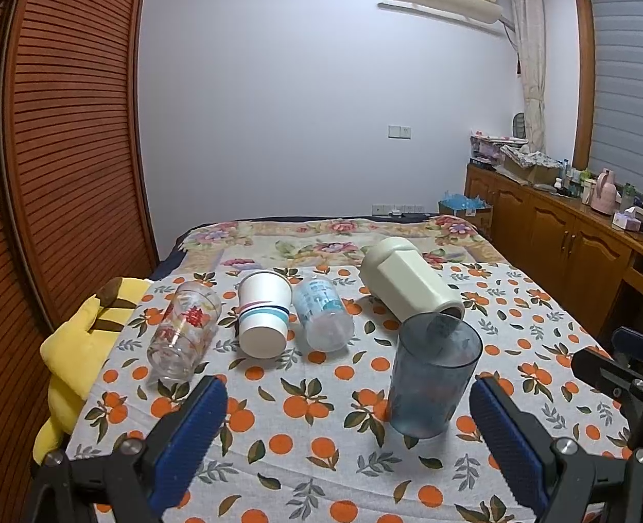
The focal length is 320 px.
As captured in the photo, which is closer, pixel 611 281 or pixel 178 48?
pixel 611 281

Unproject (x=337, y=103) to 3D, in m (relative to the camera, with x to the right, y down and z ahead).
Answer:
(0.090, -1.104, 2.014)

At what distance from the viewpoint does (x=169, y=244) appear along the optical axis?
7.666ft

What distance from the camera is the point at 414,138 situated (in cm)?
215.7

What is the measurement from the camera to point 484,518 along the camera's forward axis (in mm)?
158

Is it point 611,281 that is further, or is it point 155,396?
point 611,281

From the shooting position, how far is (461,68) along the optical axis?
1907 millimetres

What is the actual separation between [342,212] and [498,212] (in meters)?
1.142

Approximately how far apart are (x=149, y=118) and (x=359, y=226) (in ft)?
5.708

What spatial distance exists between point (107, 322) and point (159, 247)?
2023mm

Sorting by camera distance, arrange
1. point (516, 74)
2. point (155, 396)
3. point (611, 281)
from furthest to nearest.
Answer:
1. point (516, 74)
2. point (611, 281)
3. point (155, 396)

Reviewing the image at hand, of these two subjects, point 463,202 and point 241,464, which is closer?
point 241,464

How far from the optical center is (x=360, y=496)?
7.52 inches

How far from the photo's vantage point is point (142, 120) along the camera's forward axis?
1883mm

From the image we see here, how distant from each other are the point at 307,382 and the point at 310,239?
1.079 m

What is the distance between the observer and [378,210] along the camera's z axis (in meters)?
2.398

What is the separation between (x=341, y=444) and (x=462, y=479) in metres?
0.111

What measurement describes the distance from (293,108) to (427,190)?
3.907 feet

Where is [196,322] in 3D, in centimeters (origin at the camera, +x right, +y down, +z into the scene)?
(-13.7, 6.4, 32.1)

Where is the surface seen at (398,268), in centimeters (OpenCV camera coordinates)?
(9.4, 0.8, 37.7)

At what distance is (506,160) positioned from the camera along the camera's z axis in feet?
5.724

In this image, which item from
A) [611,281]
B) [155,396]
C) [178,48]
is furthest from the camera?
[178,48]

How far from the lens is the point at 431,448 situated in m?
0.228
